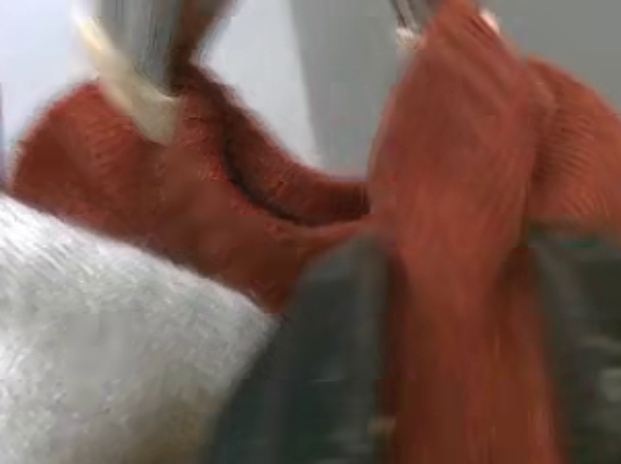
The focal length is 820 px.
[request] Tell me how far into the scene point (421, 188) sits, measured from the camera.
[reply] About 3.9 inches
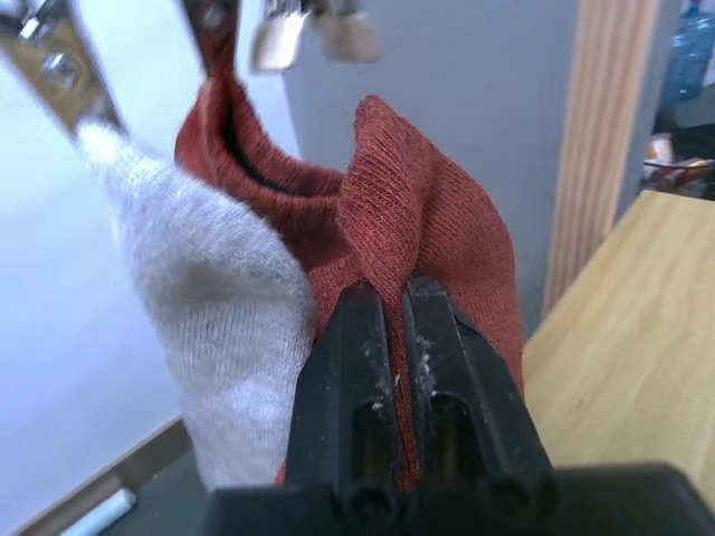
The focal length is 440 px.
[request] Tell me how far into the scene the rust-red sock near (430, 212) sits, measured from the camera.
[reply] About 4.1 inches
